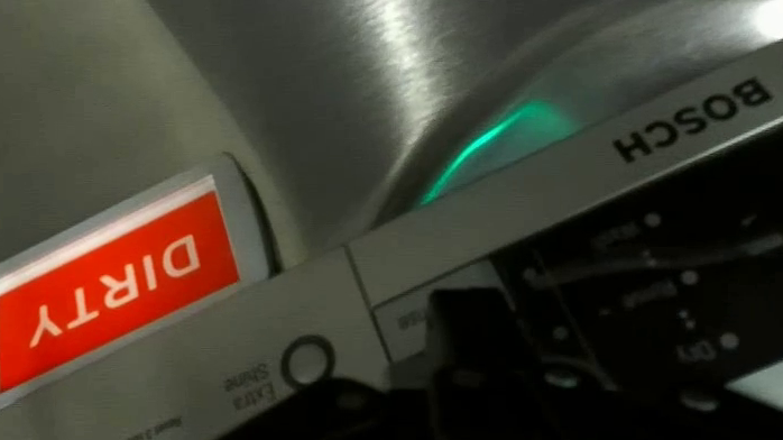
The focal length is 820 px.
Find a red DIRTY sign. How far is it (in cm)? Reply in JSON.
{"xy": [112, 285], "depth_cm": 23.2}
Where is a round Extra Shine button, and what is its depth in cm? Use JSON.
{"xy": [306, 360], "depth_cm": 18.9}
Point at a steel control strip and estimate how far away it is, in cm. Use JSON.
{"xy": [577, 176], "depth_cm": 18.7}
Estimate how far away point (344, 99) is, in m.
0.250
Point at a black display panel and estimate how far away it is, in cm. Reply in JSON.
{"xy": [781, 212], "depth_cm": 17.0}
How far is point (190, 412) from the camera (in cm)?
19.3
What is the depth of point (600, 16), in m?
0.233
